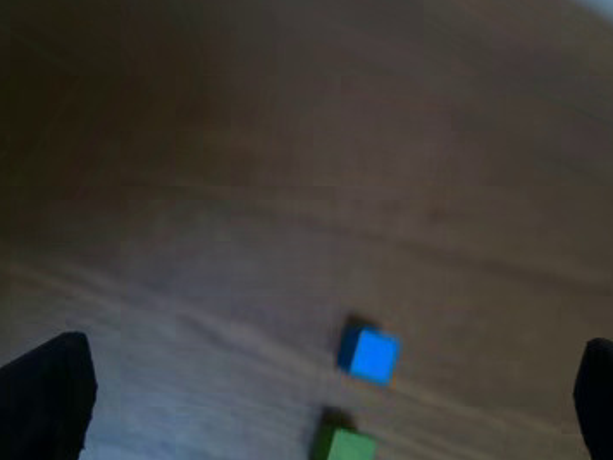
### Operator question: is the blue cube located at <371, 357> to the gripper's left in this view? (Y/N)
N

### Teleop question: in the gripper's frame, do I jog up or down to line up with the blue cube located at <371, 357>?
Move down.

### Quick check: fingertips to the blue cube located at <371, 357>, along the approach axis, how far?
Looks like 18.5 centimetres.

